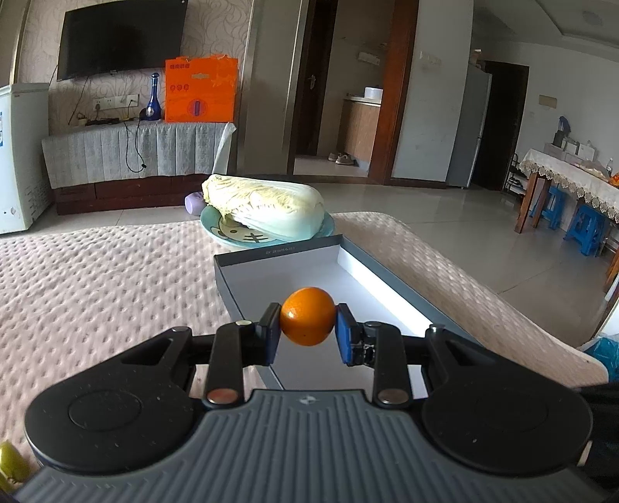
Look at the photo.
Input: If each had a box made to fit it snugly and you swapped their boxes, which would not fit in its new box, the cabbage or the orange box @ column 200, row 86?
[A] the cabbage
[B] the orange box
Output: B
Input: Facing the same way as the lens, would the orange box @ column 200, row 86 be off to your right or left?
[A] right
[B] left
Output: B
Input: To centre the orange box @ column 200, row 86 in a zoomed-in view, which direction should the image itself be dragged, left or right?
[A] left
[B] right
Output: B
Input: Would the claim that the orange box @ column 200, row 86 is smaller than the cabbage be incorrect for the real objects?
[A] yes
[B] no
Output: A
